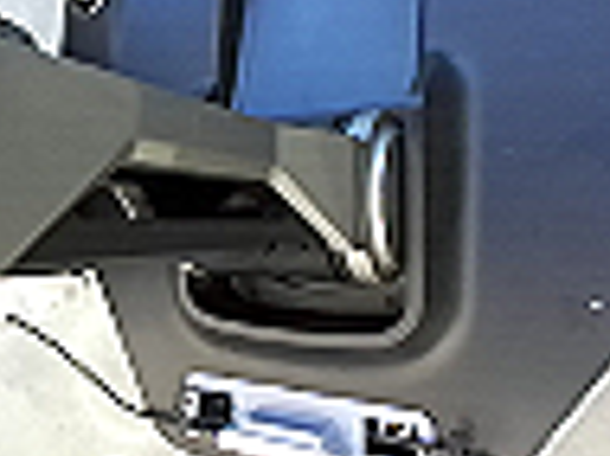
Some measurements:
1. As seen in the photo, which lies farther from the camera: the spot at pixel (349, 16) or the spot at pixel (349, 247)?
Options: the spot at pixel (349, 16) | the spot at pixel (349, 247)
the spot at pixel (349, 16)
2. How far away from the viewer does the spot at pixel (35, 433) sit?
Options: 177 cm | 114 cm | 73 cm | 276 cm
114 cm
3. Under 50 cm from the camera, the spot at pixel (3, 414)?
Options: No | Yes
No
4. Tell me if the spot at pixel (484, 215) is beyond 20 cm from the camera.
Options: No | Yes
Yes
